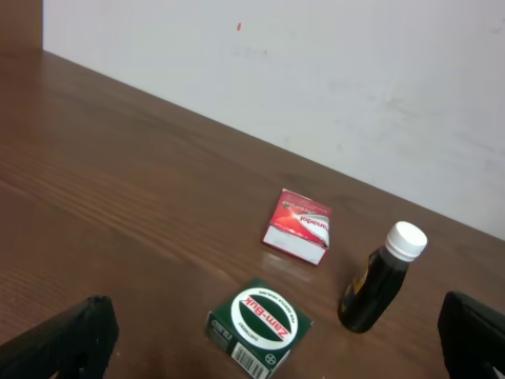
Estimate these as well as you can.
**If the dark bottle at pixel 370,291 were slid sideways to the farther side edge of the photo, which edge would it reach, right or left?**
left

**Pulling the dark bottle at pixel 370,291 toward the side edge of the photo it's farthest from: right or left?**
left

